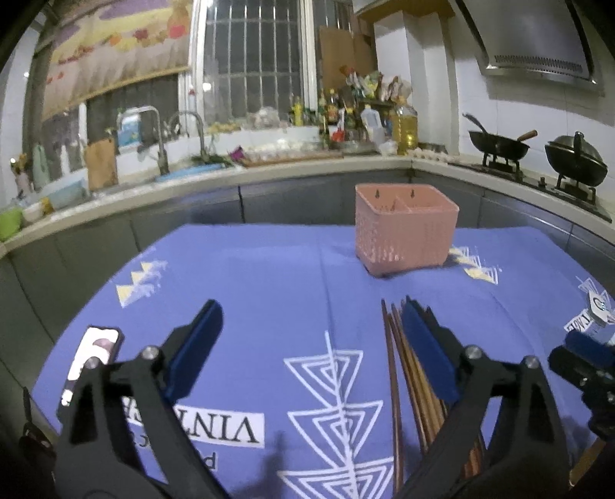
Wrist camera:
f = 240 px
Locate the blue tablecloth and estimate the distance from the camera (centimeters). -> (269, 299), 31.0 cm
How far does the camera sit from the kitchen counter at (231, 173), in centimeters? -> 69.4
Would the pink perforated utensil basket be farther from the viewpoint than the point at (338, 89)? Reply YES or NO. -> NO
